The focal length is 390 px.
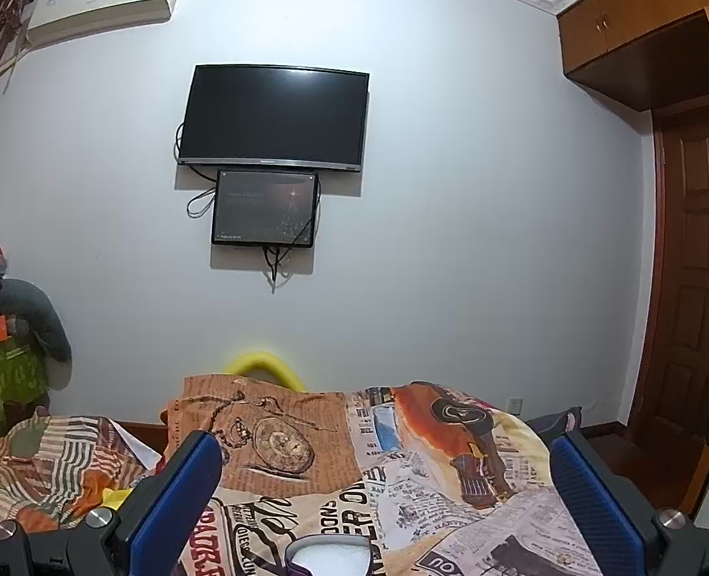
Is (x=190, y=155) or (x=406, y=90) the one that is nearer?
(x=190, y=155)

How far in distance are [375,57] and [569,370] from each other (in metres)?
1.84

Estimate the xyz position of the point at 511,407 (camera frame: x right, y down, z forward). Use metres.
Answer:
(0.786, 0.593, 1.798)

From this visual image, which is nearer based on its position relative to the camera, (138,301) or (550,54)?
(138,301)

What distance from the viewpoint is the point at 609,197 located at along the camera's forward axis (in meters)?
1.81

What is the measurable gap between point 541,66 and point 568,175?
2.045 ft

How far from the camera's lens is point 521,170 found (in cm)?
170.2

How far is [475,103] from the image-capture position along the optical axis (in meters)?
1.64

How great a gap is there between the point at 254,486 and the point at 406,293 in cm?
116.9

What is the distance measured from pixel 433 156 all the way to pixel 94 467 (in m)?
1.67

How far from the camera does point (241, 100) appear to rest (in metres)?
1.40

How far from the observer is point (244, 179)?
4.705 ft

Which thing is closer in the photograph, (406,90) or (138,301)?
(138,301)

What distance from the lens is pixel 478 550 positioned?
36.3 centimetres

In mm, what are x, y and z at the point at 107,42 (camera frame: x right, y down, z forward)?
(-1201, -1201, 1327)

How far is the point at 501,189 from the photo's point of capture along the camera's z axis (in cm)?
169.2

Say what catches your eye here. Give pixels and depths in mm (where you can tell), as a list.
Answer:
- TV [275,117]: 1433 mm
- purple heart-shaped box [329,571]: 344 mm
- striped cloth [33,474]
- wooden door [693,294]: 1477 mm

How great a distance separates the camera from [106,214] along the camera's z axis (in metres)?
1.41
